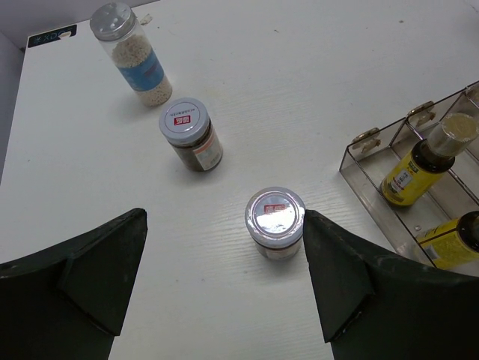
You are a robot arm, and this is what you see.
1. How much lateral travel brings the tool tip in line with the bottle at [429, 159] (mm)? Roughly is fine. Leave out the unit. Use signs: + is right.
+182
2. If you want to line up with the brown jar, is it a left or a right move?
left
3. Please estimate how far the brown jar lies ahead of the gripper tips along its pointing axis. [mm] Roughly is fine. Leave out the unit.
189
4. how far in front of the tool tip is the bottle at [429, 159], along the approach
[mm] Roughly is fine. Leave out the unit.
103
